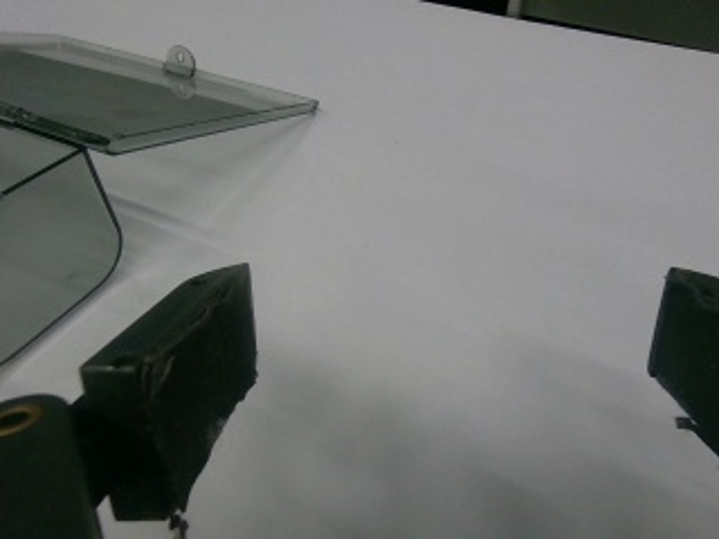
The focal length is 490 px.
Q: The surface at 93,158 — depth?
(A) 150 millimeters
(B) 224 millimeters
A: B
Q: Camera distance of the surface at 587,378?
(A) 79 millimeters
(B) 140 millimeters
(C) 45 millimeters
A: B
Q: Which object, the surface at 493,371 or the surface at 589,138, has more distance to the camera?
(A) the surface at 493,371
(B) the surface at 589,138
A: B
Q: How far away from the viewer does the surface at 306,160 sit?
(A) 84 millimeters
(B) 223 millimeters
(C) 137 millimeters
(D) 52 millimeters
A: B
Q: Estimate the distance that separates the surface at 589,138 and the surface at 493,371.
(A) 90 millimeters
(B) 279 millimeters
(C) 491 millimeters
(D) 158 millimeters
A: D
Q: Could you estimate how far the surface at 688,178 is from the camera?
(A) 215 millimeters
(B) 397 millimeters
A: A
